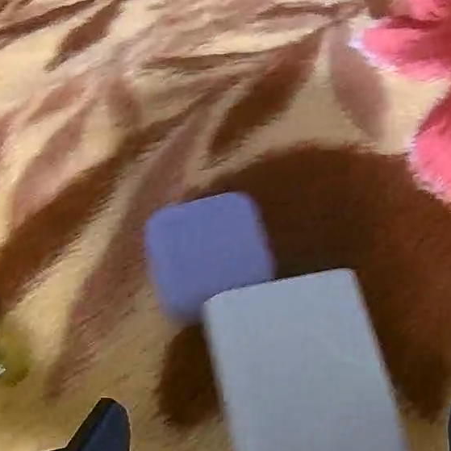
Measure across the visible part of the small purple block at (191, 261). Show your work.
Physical size ≈ 3.2 cm
Endpoints: (150, 275), (267, 238)
Size in the image = √((267 - 150)² + (275 - 238)²) = 123 px
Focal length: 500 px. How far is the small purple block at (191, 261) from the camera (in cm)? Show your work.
Depth = focal length · physical size / size in the image = 500 · 3.2 / 123 = 13.0 cm
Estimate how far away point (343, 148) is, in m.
0.16
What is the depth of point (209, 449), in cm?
12.0
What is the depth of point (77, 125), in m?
0.16
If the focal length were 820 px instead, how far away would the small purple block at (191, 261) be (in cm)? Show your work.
Depth = focal length · physical size / size in the image = 820 · 3.2 / 123 = 21.3 cm
